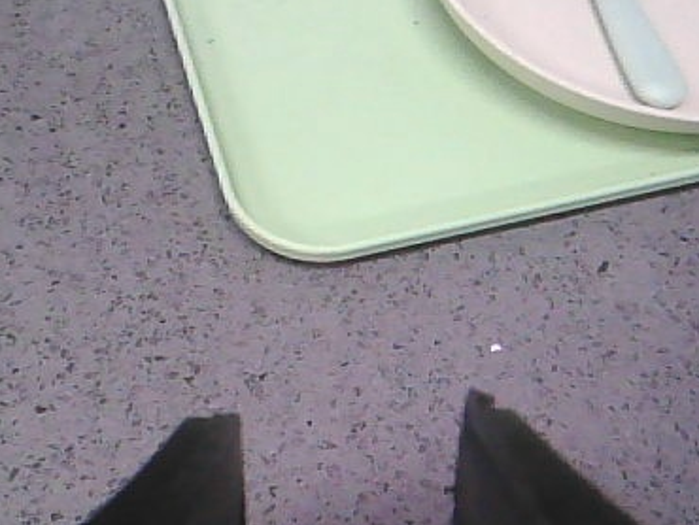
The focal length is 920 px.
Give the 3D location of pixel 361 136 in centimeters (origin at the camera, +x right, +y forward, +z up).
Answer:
(0.5, 35.0, 4.8)

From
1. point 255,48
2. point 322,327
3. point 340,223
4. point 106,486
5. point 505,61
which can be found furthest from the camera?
point 255,48

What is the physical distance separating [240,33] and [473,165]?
0.111m

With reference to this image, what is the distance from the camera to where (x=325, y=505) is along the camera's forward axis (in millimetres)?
274

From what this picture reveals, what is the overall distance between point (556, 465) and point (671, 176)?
26.3 centimetres

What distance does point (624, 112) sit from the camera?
33.4 centimetres

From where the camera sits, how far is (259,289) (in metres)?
0.311

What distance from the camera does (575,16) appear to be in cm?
39.0

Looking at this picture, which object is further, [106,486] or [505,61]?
[505,61]

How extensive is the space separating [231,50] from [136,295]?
11.8 centimetres

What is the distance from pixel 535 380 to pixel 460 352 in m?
0.026

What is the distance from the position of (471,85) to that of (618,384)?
13.5 centimetres

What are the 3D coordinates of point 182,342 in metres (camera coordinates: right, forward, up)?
(-0.054, 0.298, -0.026)

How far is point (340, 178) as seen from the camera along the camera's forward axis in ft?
1.111

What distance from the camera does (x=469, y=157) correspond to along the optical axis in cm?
34.9

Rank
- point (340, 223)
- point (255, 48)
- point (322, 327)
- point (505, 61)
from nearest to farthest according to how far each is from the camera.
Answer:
1. point (322, 327)
2. point (340, 223)
3. point (505, 61)
4. point (255, 48)

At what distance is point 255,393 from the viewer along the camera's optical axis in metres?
0.290

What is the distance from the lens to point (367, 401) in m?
0.293

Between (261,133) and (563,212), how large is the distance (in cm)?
11.6

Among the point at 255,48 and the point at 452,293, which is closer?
the point at 452,293

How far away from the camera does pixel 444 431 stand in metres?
0.290

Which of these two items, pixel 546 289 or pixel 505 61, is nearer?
pixel 546 289

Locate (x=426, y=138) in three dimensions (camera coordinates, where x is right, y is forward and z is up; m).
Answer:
(0.029, 0.353, 0.047)
